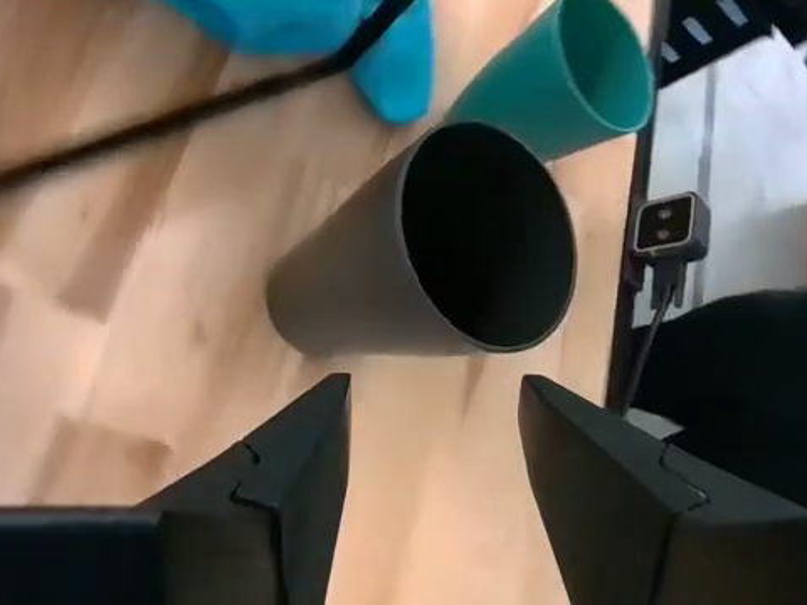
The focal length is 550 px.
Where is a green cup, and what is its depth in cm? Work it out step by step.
Pixel: (562, 91)
Opposite edges: (512, 43), (600, 140)
Span in pixels = sqrt((600 - 512)^2 + (140 - 43)^2) = 131 px
True span: about 6.8 cm
Depth = focal length * true span / span in pixels = 550 * 6.8 / 131 = 28.5 cm
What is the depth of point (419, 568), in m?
0.289
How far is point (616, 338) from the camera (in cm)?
39.8
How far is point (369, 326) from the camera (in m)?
0.194
